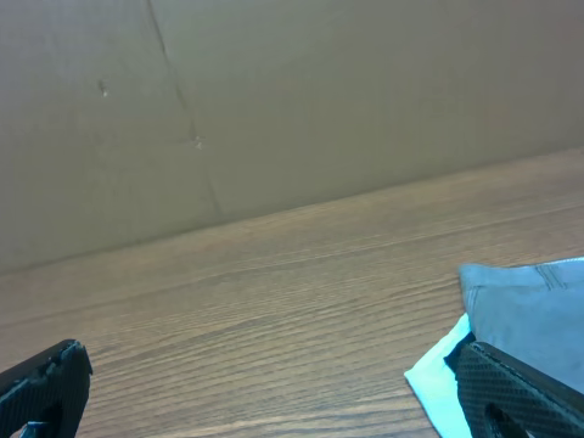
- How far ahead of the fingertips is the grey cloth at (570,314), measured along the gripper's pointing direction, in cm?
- 18.2 centimetres
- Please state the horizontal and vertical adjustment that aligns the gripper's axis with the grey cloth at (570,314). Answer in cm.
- Right 23.6 centimetres, down 12.9 centimetres
